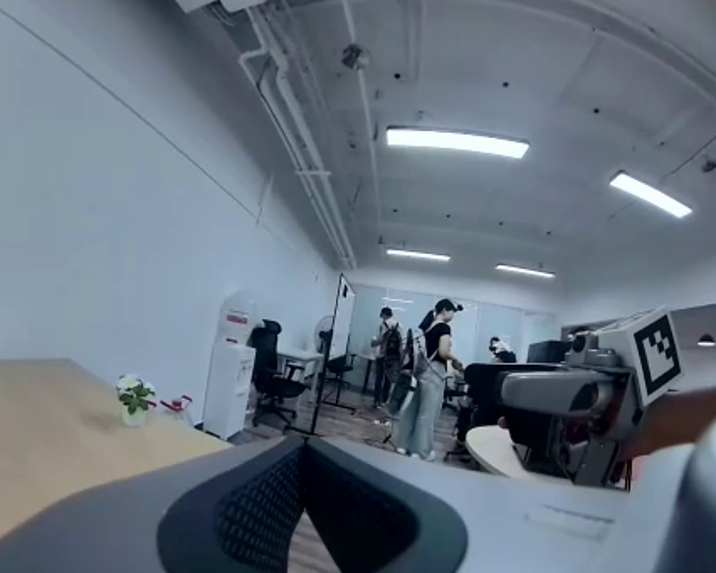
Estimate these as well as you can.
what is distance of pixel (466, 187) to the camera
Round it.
approximately 3.8 m
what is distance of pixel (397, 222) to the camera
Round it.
approximately 4.9 m
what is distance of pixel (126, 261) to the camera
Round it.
approximately 1.0 m
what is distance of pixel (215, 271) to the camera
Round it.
approximately 1.8 m
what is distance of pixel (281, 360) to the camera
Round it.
approximately 2.9 m
